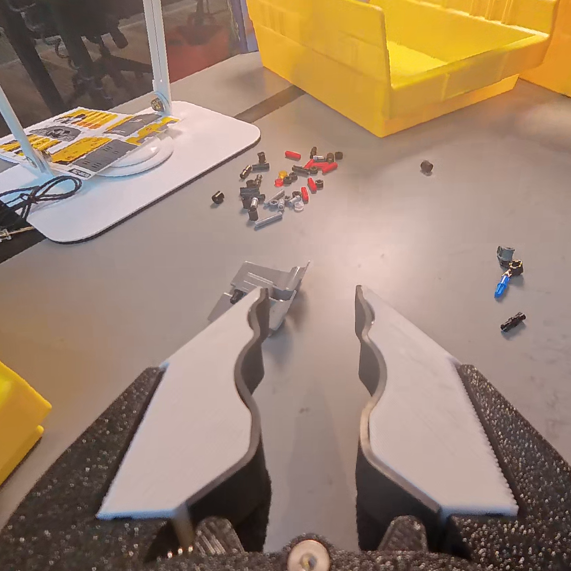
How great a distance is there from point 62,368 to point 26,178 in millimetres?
244

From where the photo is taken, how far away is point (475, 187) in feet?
1.006

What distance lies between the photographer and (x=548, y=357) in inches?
7.45

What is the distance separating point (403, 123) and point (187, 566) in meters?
0.404

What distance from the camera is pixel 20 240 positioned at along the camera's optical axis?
326mm

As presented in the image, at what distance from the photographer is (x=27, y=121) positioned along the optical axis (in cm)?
239.0

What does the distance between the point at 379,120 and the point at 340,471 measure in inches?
12.60

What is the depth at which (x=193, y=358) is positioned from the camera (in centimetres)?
9.8

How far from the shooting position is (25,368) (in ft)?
0.760

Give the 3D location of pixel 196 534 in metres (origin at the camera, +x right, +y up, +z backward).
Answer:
(-0.015, -0.043, -0.060)

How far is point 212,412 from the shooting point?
80mm

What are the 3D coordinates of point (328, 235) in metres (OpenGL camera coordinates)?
(0.034, 0.036, -0.286)

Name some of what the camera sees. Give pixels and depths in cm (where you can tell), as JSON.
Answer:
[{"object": "grey built assembly", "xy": [265, 280]}, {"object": "blue pin", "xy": [502, 285], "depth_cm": 22.3}]

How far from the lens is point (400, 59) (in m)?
0.514

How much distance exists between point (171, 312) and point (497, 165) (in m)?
0.299
